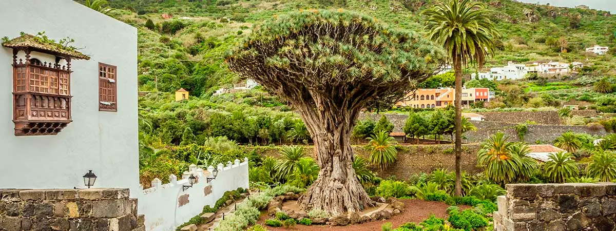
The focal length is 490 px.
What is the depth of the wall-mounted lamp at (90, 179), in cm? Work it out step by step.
Endpoints: (95, 173), (84, 184)
True size ≈ 30.9 cm
Size in pixels = √((95 − 84)² + (184 − 173)²) = 16 px
Depth = focal length × true size ÷ size in pixels = 490 × 30.9 ÷ 16 = 946.3 cm
